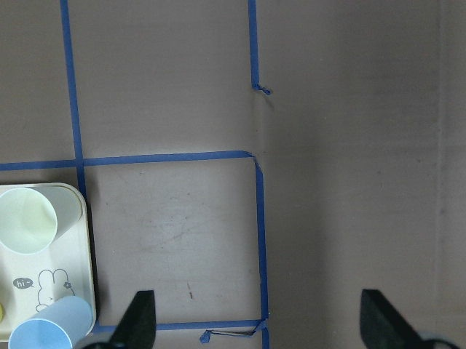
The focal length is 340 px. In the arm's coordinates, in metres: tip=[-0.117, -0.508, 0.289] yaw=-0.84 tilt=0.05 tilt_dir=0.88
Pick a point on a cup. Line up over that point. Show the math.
Cup: pixel (38, 214)
Spot straight below the gripper: (247, 204)
Error right in the picture ≈ -0.286 m
Error up in the picture ≈ -0.009 m
Picture right, in the arm's axes = (cos(yaw), sin(yaw)) = (cos(-0.84), sin(-0.84)) = (0.667, -0.745)
Picture up, in the arm's axes = (-sin(yaw), cos(yaw)) = (0.745, 0.667)
Move = error right × picture right + error up × picture up = -0.286 × (0.667, -0.745) + (-0.009) × (0.745, 0.667) = (-0.197, 0.207) m
New position = tip + move = (-0.117, -0.508) + (-0.197, 0.207) = (-0.314, -0.301) m
Length of the move = √((-0.197)² + 0.207²) = 0.286 m
Lined up before moving (within 0.02 m)? 0.286 ≥ 0.02, so no
